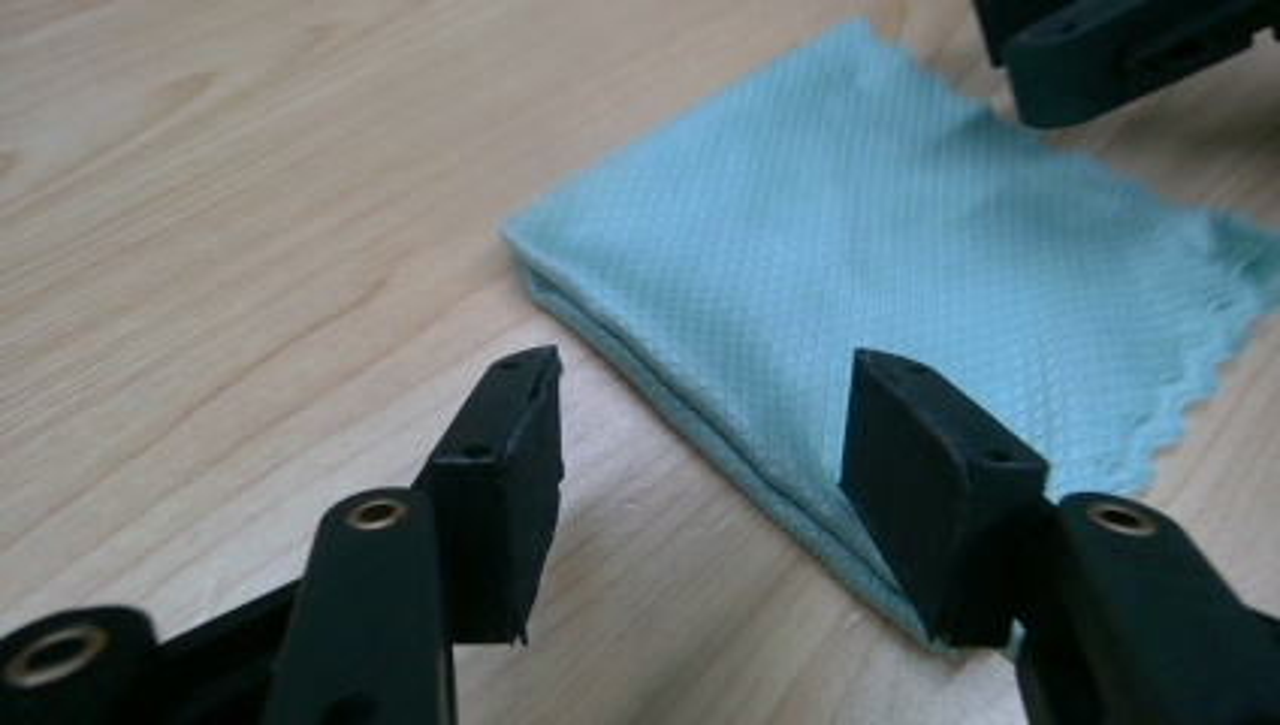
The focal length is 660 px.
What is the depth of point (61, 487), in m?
0.118
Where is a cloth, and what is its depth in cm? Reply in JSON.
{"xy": [837, 215], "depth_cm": 15.6}
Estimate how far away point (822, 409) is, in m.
0.124
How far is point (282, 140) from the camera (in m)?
0.166
